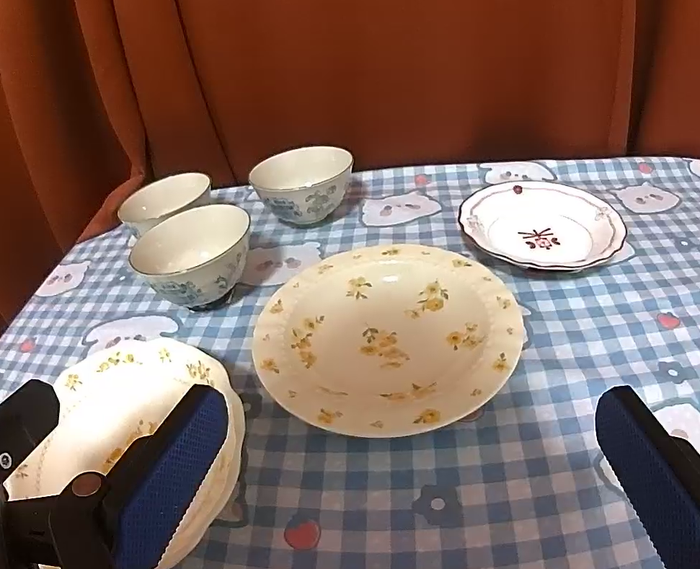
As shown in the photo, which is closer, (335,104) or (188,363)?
(188,363)

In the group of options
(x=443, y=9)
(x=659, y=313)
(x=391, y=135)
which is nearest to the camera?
(x=659, y=313)

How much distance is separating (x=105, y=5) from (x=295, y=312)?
1.642 feet

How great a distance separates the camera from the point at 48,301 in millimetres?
495

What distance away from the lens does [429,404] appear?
10.71 inches

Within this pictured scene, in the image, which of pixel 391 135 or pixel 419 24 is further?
pixel 391 135

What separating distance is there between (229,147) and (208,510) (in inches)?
20.72

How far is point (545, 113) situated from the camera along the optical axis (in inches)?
21.65

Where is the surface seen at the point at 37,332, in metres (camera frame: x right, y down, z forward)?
(-0.388, 0.062, 0.446)

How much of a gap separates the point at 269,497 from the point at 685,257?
0.470m

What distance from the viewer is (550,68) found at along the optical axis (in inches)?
19.77

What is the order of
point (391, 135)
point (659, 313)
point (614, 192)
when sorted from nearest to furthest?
point (659, 313)
point (614, 192)
point (391, 135)

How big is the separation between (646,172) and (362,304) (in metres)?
0.484

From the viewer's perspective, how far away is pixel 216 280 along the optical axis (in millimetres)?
388

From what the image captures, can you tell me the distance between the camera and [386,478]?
0.885 feet

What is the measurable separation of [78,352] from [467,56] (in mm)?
587

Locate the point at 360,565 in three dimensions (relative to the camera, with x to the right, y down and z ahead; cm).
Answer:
(0.1, 16.6, 22.5)

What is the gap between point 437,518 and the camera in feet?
0.792

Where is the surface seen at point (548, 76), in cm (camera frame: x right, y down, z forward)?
(26.3, -28.4, 51.1)

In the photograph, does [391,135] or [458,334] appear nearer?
[458,334]

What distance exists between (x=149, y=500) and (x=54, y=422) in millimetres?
90

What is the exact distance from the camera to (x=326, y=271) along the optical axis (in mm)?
402

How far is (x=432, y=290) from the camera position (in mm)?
386
